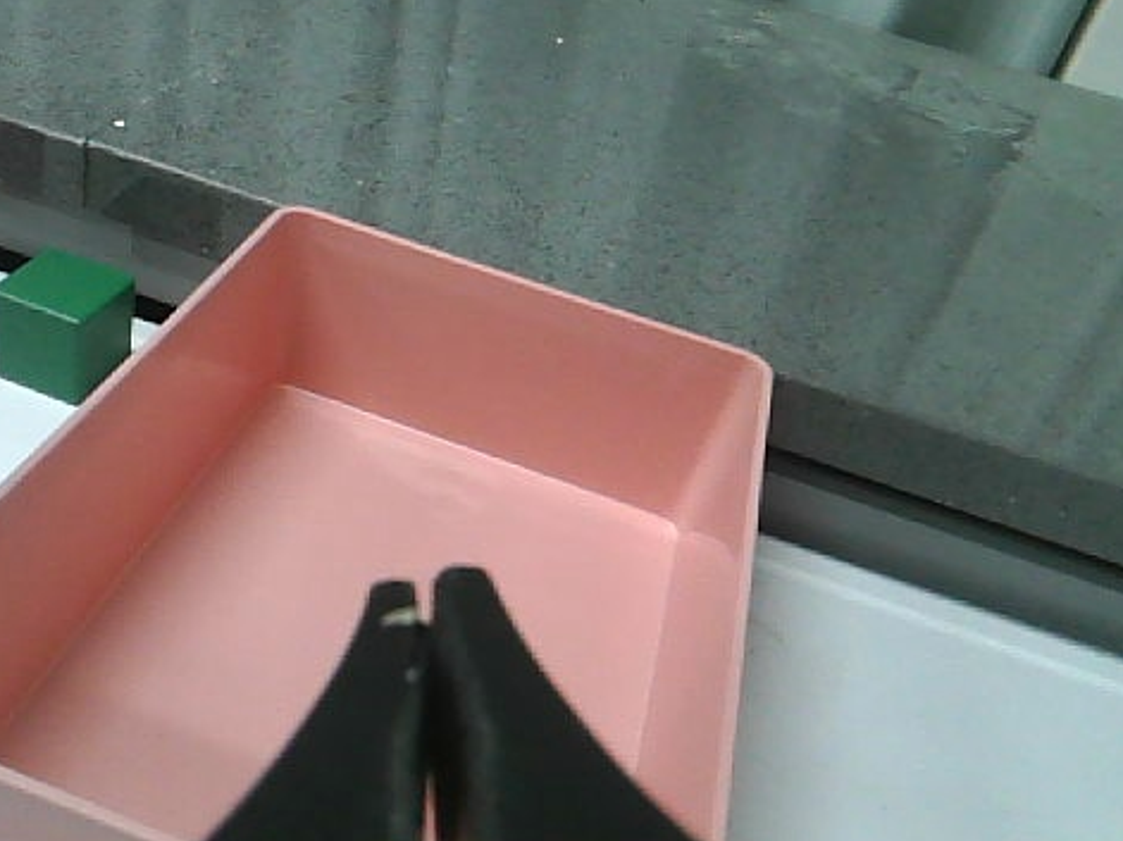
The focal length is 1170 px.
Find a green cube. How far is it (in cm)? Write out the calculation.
Location: (60, 313)
Opposite edges: (39, 388), (78, 258)
Apparent span = sqrt((78 - 39)^2 + (388 - 258)^2) = 136 px
True span: about 6.6 cm
Distance = focal length * true span / apparent span = 1170 * 6.6 / 136 = 56.8 cm
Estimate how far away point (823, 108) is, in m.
0.867
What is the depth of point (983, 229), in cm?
73.3
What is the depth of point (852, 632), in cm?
54.2
